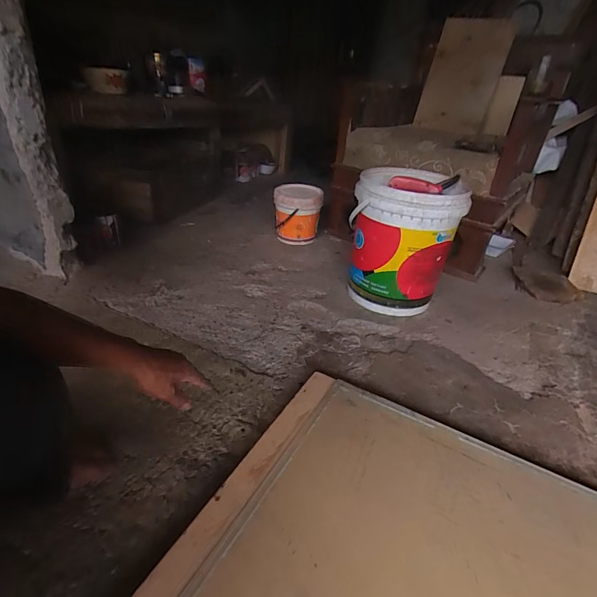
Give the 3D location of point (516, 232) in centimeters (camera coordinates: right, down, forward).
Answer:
(102.8, -31.1, 175.4)

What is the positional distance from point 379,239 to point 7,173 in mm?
1023

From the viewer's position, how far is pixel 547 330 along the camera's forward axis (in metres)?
1.092

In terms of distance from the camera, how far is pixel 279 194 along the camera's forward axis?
57.12 inches

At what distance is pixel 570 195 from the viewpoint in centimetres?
157.5

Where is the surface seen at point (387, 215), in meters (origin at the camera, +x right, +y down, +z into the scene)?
(0.231, -0.214, 0.967)

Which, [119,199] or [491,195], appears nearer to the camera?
[491,195]

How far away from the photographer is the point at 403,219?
0.948 metres

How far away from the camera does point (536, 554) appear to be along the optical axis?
0.514 meters

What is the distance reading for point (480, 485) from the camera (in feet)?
1.951

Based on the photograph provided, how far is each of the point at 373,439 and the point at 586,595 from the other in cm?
33.3

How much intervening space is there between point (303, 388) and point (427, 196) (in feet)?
1.801

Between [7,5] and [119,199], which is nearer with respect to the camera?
[7,5]

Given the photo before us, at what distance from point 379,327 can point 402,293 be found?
0.387 ft

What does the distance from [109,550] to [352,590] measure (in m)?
0.344

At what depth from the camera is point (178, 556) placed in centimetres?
47.5

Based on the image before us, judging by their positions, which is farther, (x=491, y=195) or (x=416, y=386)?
(x=491, y=195)

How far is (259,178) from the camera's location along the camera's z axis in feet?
8.011

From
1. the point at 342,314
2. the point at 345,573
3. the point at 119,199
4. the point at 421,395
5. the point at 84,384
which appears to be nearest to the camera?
the point at 345,573

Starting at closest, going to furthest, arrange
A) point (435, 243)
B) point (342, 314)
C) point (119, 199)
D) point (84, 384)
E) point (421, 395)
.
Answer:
point (84, 384) → point (421, 395) → point (435, 243) → point (342, 314) → point (119, 199)

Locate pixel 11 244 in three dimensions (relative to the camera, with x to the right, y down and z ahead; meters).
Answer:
(-0.878, -0.165, 1.136)

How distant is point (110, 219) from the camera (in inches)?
51.48

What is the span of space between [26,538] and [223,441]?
308 mm
